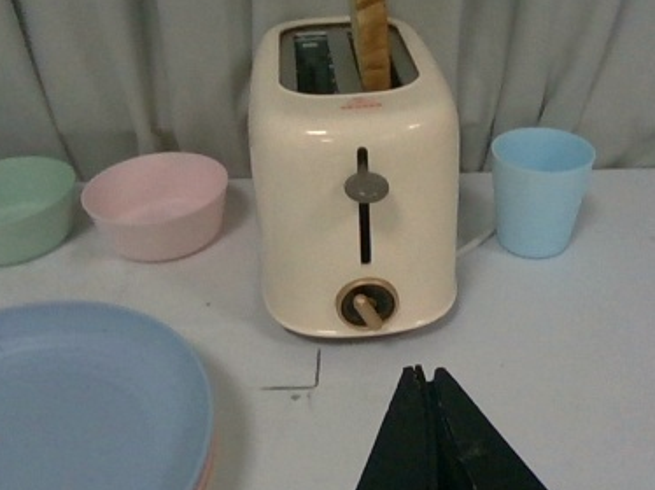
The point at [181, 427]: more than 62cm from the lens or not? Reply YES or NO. NO
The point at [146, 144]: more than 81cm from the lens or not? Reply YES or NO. NO
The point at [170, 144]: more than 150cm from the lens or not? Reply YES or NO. NO
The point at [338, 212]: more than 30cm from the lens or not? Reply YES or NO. YES
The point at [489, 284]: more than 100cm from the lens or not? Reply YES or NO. NO
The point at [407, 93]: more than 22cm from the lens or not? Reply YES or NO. YES
